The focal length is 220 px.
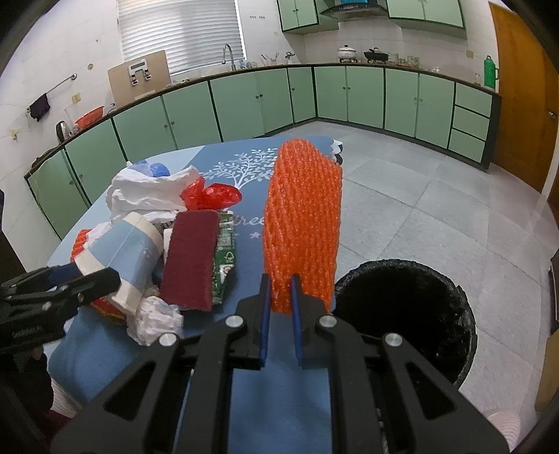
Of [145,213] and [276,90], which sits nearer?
[145,213]

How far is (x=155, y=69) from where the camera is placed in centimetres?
121.7

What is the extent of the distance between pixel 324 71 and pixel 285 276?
2673 mm

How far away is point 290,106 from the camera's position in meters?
2.127

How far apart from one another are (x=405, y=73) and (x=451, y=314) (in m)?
2.085

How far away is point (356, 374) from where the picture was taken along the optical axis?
0.164 ft

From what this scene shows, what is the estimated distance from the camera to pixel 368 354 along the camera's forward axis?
0.064 meters

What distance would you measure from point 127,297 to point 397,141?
7.347 feet

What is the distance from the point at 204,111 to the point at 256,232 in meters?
1.791

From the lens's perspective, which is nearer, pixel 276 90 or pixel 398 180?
pixel 398 180

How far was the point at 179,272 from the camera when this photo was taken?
0.157 metres

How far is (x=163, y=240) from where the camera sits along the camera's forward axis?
7.07 inches

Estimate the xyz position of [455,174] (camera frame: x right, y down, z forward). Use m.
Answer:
(1.364, -0.422, 1.220)

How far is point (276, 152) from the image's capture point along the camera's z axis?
42.0 centimetres

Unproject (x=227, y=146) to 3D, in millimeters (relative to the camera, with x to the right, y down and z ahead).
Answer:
(-132, -207, 499)

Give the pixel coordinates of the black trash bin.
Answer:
(464, 314)

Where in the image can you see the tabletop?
(104,356)

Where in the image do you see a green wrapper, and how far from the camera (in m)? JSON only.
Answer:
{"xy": [225, 262], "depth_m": 0.176}

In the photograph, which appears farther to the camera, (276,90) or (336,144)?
(276,90)

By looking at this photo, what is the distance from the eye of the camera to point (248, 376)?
0.123 metres

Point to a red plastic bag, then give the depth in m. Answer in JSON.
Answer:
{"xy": [209, 196], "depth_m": 0.239}
